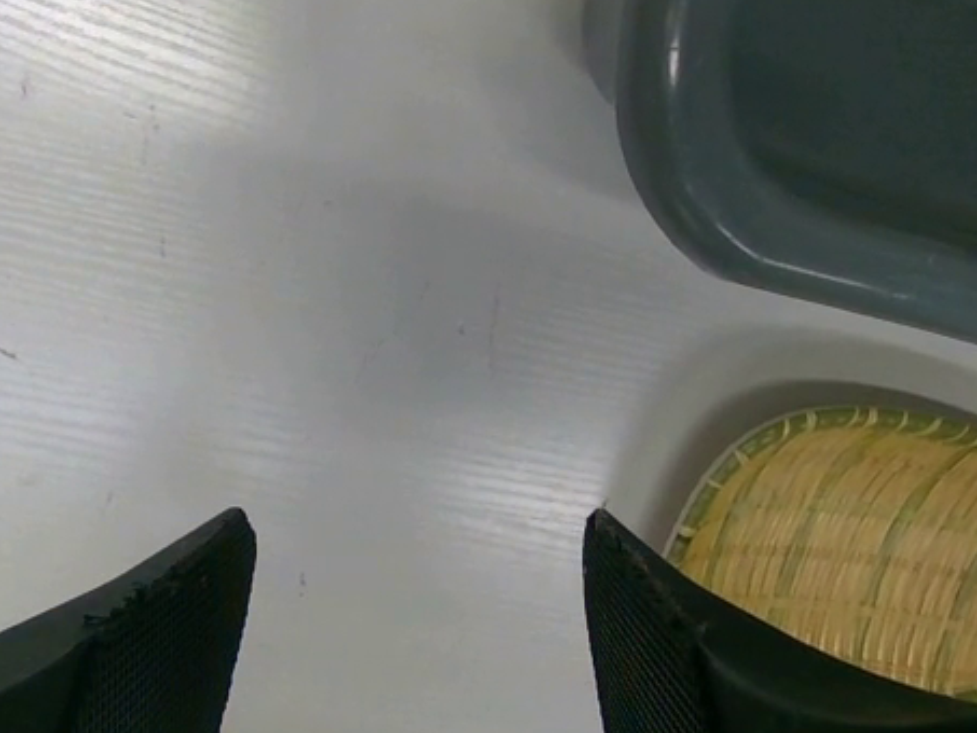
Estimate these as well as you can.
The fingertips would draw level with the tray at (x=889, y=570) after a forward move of 12 cm.
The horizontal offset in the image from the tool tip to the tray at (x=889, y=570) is 21 cm right.
